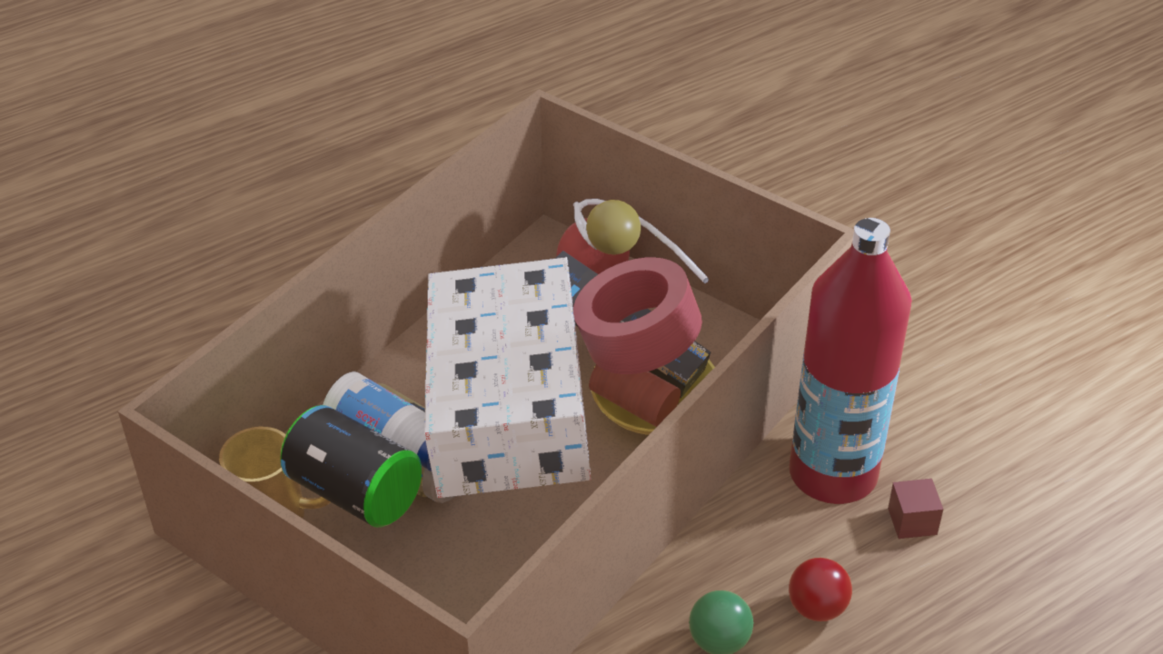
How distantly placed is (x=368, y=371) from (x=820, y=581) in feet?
1.761

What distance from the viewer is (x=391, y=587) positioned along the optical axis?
1.267 meters

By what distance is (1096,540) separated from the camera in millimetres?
1512

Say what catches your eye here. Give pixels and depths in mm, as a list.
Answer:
- block (915,508): 1492 mm
- ball (820,589): 1410 mm

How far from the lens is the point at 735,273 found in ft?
5.606

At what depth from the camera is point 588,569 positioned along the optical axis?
137.3 centimetres

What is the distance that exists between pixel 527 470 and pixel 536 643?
0.481ft

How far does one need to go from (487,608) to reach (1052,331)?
773mm

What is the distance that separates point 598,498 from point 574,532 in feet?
0.122

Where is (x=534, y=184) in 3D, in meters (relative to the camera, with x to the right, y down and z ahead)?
(-0.053, -0.161, 1.810)

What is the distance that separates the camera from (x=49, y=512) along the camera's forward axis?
1.543m

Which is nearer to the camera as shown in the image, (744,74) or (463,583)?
(463,583)

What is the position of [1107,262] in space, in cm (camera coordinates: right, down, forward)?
(59.0, -7.3, 179.6)

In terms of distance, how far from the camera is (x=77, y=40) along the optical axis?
2123 millimetres

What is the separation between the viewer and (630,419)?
1.618 metres

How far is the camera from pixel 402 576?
4.863 ft

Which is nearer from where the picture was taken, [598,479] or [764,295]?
[598,479]

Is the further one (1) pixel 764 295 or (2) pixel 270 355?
(1) pixel 764 295
